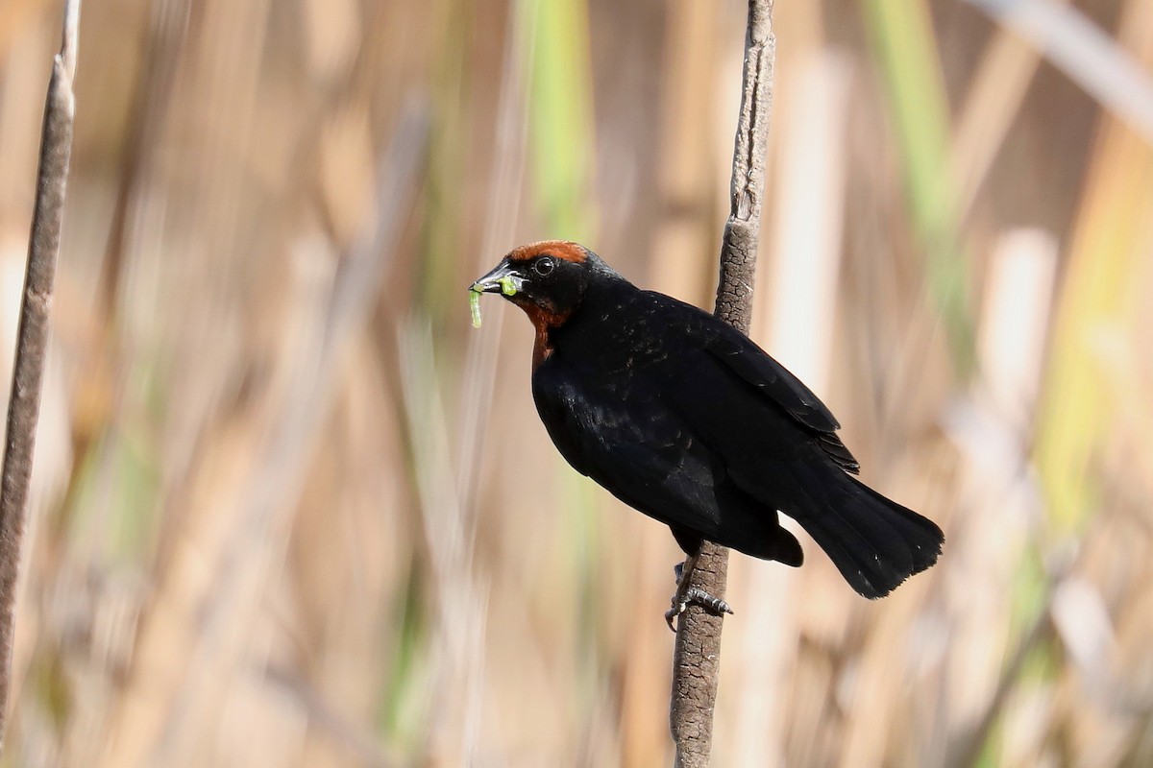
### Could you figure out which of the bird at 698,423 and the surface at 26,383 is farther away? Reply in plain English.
Between the surface at 26,383 and the bird at 698,423, the one that lies farther from the camera is the bird at 698,423.

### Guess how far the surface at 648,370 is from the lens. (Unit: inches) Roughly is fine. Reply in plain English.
The depth at the surface at 648,370 is 22 in.

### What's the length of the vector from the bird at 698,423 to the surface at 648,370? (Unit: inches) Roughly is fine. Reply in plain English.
Going straight from the bird at 698,423 to the surface at 648,370 covers 1 in.

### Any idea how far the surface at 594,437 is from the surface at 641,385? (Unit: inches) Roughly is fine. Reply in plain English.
A straight line from the surface at 594,437 to the surface at 641,385 would be 1 in long.

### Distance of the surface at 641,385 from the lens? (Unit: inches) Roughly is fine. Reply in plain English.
From where the picture was taken, the surface at 641,385 is about 22 in away.

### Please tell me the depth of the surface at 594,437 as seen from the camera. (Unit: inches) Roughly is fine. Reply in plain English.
Judging by eye, the surface at 594,437 is 22 in from the camera.

